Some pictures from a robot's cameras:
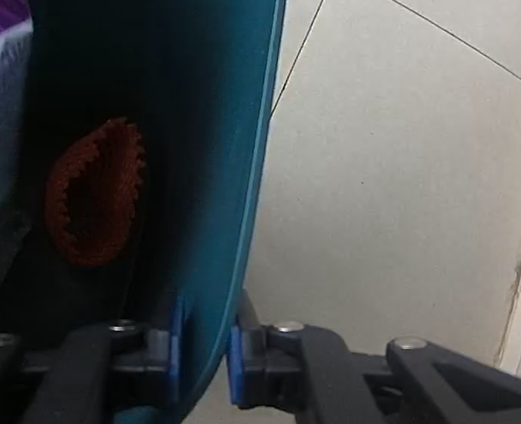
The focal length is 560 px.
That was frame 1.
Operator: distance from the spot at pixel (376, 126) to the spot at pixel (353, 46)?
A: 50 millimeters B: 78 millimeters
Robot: B
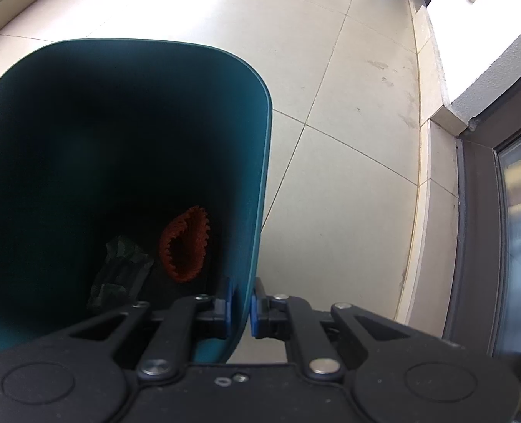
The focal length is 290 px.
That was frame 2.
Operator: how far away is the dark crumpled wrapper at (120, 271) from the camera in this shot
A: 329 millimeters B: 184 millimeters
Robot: A
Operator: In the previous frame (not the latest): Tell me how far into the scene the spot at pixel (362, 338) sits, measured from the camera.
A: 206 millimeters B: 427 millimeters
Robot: B
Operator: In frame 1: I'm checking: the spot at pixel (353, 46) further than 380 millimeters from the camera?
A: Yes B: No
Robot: A
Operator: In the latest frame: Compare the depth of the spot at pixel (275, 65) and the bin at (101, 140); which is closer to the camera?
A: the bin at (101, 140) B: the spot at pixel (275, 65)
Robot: A
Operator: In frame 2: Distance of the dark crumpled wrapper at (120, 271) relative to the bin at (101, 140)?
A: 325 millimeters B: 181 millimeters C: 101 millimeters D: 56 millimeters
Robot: B
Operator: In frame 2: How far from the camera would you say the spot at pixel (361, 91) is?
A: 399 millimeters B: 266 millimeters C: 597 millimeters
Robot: C
